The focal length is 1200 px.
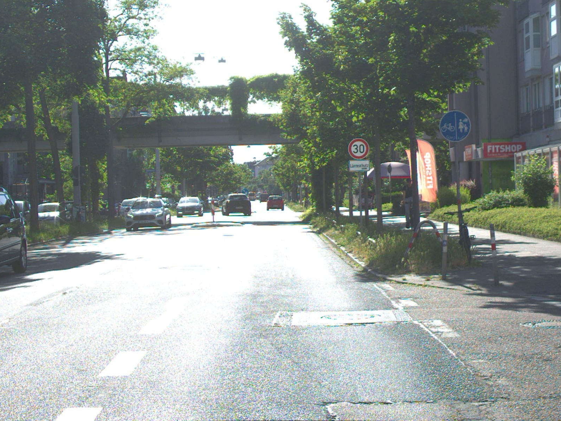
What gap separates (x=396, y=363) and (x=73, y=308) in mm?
6515

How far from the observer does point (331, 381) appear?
31.1 feet

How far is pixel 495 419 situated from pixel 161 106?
5930 centimetres

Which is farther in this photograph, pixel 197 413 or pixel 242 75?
pixel 242 75

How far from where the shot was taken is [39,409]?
27.6ft

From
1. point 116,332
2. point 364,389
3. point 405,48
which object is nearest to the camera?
point 364,389

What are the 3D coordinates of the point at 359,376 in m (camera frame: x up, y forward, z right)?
(-1.33, 9.72, 0.64)

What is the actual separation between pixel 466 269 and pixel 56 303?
8.51m

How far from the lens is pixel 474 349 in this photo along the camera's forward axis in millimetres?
10884

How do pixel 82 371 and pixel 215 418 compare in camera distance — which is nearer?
pixel 215 418

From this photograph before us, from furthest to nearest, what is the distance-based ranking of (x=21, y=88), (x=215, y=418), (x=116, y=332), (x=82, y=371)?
1. (x=21, y=88)
2. (x=116, y=332)
3. (x=82, y=371)
4. (x=215, y=418)

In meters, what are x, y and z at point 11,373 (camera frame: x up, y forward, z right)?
(-1.35, 10.06, -2.24)

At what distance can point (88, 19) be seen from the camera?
39160mm

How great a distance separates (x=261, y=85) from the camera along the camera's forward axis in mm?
71897

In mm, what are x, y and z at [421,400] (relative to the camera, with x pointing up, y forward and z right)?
(-1355, 8636, 1014)

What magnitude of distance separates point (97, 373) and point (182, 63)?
58359mm

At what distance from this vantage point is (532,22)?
60117 mm

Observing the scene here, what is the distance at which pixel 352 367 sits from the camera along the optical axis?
33.3 feet

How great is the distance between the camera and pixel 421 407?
8.37m

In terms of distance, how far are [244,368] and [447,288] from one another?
9424 millimetres

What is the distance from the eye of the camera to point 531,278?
1957 cm

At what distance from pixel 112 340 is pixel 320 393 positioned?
3735 mm

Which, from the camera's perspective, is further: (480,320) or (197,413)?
(480,320)
